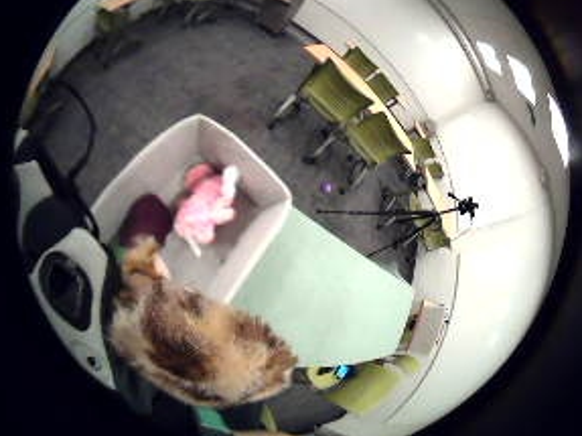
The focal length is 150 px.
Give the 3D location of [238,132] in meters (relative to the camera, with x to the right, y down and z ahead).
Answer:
(-0.419, -0.670, 1.057)

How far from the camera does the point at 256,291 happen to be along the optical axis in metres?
0.330

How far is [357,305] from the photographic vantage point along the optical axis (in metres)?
0.436

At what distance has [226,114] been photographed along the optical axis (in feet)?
3.352

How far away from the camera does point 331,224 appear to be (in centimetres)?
129.6

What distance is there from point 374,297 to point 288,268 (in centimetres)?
35.0

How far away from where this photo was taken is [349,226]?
53.84 inches

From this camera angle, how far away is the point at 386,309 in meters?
0.488

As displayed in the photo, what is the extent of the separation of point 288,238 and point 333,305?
0.240 meters

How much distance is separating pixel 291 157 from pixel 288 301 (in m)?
1.144

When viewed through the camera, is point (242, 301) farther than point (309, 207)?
No

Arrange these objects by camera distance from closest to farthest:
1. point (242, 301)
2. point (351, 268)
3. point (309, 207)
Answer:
point (242, 301) < point (351, 268) < point (309, 207)

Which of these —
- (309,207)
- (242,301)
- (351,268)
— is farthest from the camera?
(309,207)

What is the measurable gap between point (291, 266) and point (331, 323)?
0.227 meters

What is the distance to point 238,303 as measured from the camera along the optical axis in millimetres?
312

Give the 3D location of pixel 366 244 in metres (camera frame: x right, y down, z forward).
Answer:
(0.728, 0.268, 1.404)

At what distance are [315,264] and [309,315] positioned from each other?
0.458 ft

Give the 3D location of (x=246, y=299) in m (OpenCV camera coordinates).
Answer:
(-0.099, 0.185, 0.318)

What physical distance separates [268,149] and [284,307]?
114.4 centimetres

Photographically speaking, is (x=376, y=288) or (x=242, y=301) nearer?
(x=242, y=301)

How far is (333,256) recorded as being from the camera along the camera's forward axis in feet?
1.376

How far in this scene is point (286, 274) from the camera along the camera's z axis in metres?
0.362
